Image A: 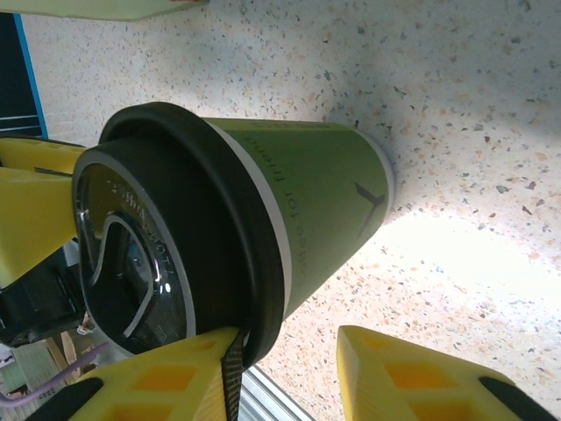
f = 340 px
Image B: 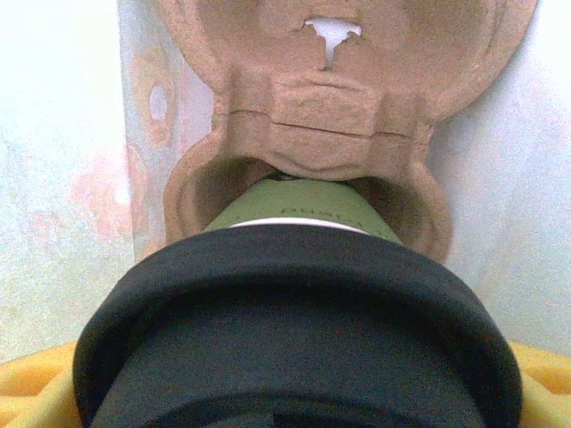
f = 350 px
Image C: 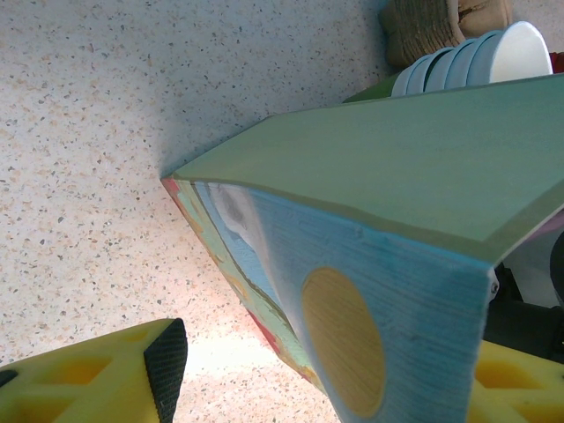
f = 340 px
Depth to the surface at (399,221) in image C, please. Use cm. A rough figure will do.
The surface at (399,221) in image C sits about 6 centimeters away.
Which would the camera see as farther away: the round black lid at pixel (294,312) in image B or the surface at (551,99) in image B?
The surface at (551,99) in image B, I'd say.
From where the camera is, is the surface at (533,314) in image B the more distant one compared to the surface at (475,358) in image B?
Yep.
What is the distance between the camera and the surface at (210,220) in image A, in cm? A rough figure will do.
The camera is 9 centimeters from the surface at (210,220) in image A.
